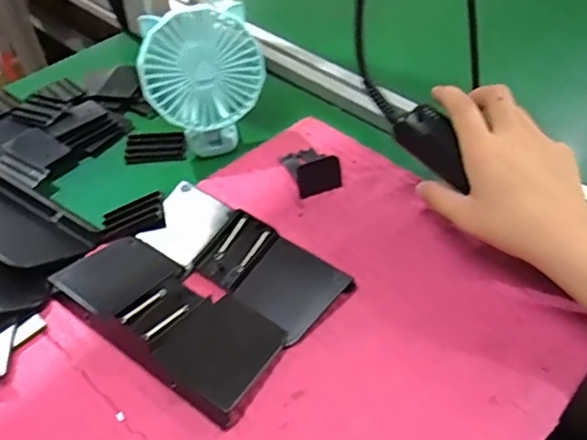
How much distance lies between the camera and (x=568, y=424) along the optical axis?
2.890ft

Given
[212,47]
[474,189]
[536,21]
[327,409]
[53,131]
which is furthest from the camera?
[536,21]

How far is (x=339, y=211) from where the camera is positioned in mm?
474

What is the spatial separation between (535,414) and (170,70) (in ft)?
1.207

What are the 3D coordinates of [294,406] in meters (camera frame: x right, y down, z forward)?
(0.001, 0.116, 0.362)

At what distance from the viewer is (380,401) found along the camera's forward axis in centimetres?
36.6

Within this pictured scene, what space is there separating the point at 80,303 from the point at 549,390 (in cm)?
31.4

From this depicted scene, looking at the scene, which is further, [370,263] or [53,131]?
[53,131]

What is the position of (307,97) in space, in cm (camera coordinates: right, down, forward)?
(1.5, -12.9, 61.6)

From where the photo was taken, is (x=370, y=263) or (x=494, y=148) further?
(x=370, y=263)

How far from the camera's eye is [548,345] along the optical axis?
0.390 meters

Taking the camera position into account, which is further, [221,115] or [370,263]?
[221,115]

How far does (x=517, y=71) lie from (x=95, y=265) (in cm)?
116.4

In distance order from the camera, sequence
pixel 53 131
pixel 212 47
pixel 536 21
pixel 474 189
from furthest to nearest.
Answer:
1. pixel 536 21
2. pixel 53 131
3. pixel 212 47
4. pixel 474 189

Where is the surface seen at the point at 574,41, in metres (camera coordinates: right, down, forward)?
(0.558, -0.355, 1.147)

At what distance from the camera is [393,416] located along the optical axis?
358 millimetres

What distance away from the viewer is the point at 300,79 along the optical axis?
631 mm

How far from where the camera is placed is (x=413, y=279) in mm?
429

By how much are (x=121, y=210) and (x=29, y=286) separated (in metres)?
0.096

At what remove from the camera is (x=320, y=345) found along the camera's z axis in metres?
0.392

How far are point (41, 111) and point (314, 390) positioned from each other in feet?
1.269

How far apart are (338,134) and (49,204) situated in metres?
0.259

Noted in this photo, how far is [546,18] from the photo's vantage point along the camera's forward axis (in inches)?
44.59
